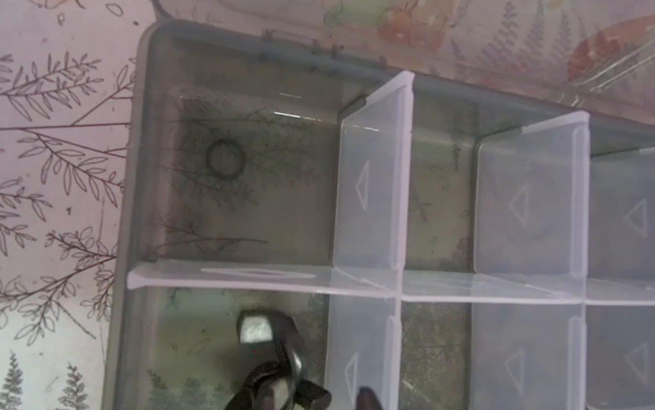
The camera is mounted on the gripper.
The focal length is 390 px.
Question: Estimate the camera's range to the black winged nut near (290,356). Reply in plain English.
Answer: The black winged nut near (290,356) sits about 15.3 cm away.

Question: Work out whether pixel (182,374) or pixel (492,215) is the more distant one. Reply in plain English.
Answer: Pixel (492,215) is more distant.

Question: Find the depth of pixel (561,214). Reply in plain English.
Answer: It's 14.6 cm away.

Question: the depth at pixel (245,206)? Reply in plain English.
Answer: I'd say 15.6 cm.

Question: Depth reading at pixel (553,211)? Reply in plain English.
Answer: 14.9 cm or so.

